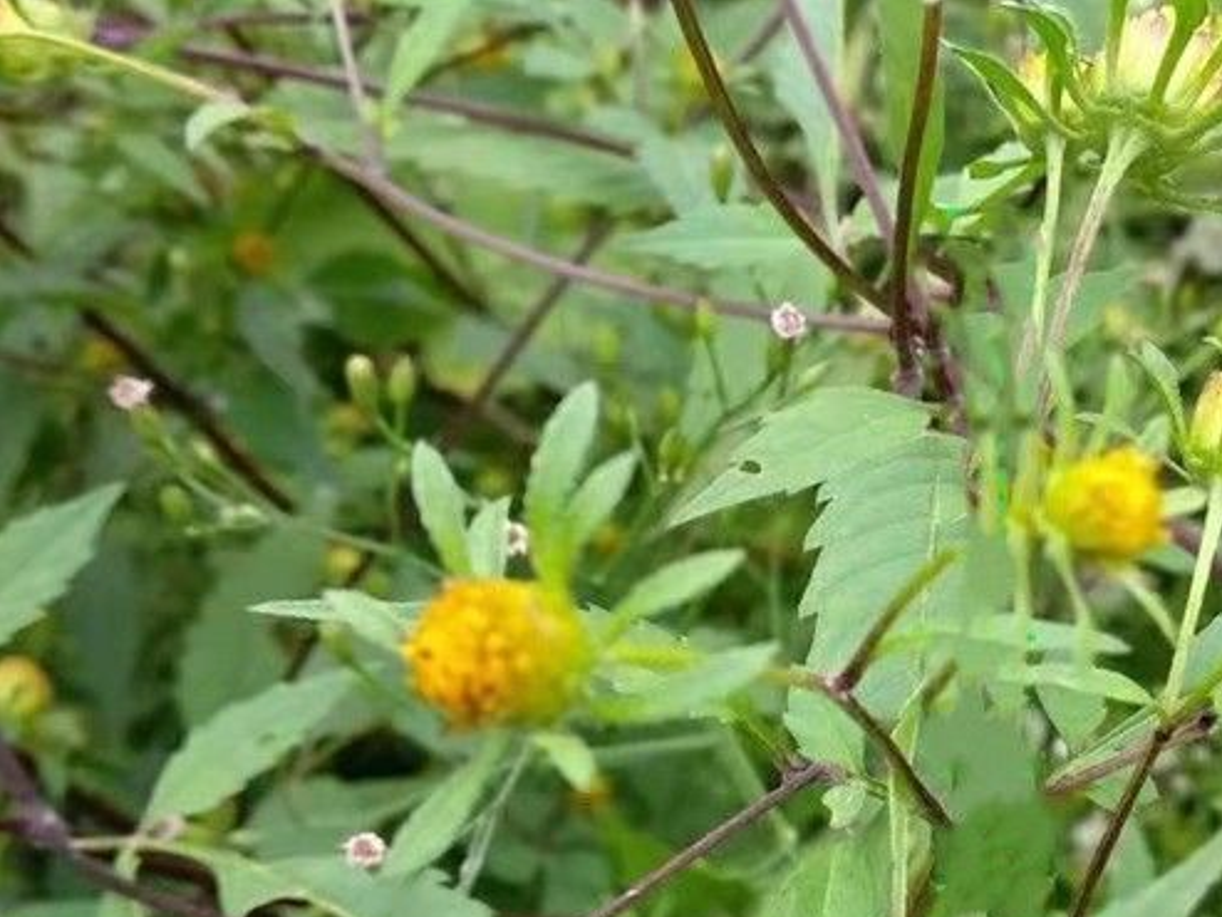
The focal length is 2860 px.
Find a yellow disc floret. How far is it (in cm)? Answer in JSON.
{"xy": [496, 653], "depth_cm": 19.4}
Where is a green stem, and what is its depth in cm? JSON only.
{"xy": [1198, 588], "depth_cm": 20.8}
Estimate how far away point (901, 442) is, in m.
0.231
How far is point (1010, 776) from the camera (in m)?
0.232
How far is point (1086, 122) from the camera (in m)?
0.226
